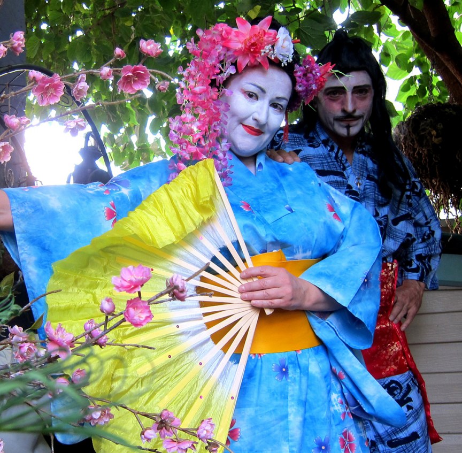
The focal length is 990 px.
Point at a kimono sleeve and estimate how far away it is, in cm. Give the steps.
Position in the image: (351, 273)
Edge pixels: (351, 199), (352, 347)
Span in pixels = √((352 - 351)² + (347 - 199)²) = 148 px
Physical span ≈ 26.7 cm
Distance = focal length · physical span / span in pixels = 990 · 26.7 / 148 = 178.6 cm
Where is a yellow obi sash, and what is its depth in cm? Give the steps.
Position in the image: (279, 320)
Edge pixels: (271, 352), (283, 252)
Span in pixels = √((283 - 271)² + (352 - 252)²) = 101 px
Physical span ≈ 17.4 cm
Distance = focal length · physical span / span in pixels = 990 · 17.4 / 101 = 170.6 cm
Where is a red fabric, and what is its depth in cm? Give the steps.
Position in the image: (393, 344)
Edge pixels: (382, 266), (431, 442)
Span in pixels = √((431 - 382)² + (442 - 266)²) = 183 px
Physical span ≈ 41.3 cm
Distance = focal length · physical span / span in pixels = 990 · 41.3 / 183 = 223.4 cm
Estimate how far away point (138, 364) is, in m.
1.56
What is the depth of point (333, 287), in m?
1.72
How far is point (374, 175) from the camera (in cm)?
234.3
